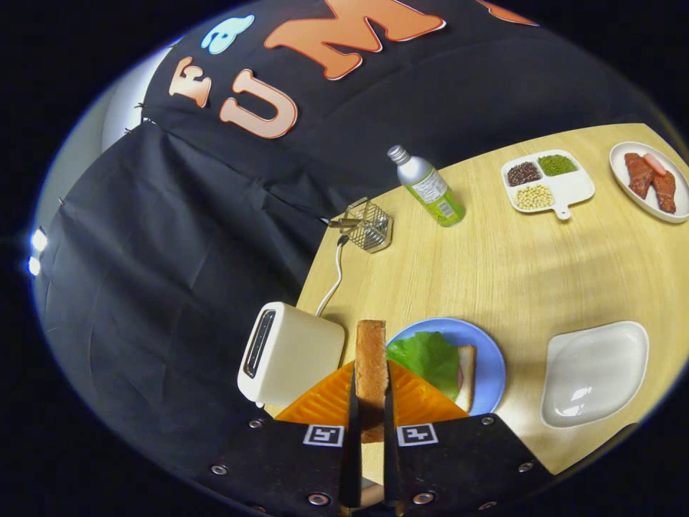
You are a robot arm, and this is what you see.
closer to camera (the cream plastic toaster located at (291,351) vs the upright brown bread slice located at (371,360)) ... the upright brown bread slice
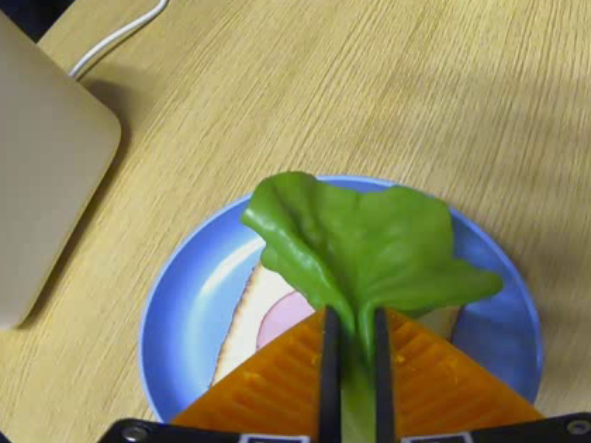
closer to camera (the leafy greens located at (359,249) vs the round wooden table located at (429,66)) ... the leafy greens
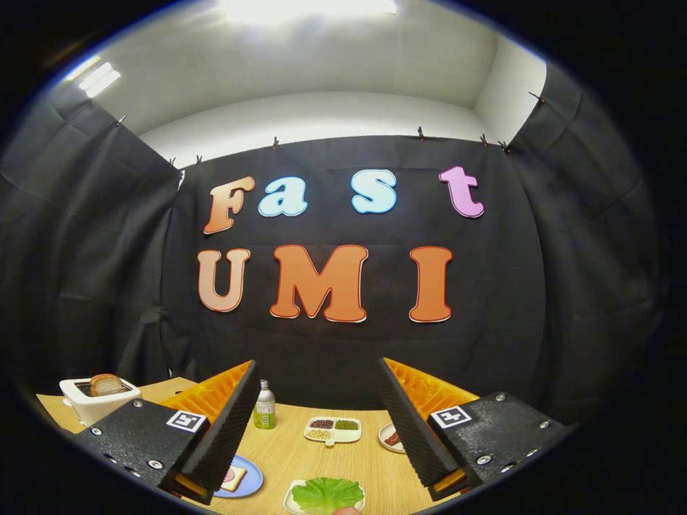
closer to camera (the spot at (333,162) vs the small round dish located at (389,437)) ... the small round dish located at (389,437)
